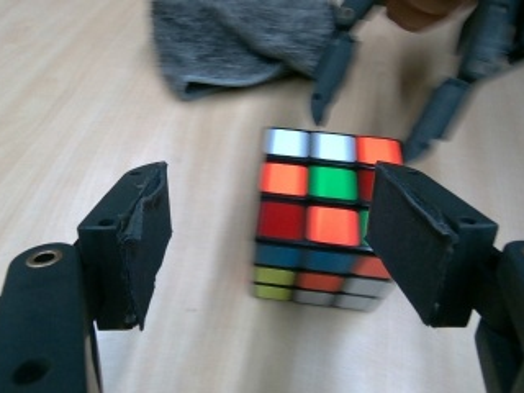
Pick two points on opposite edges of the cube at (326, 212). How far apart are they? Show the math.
True size ~ 7.5 cm
Edges: (321, 304), (332, 134)
Size in pixels = sqrt((332 - 321)**2 + (304 - 134)**2) = 170 px
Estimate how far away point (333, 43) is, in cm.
15.4
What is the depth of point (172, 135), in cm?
22.9
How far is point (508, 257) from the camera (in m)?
0.064
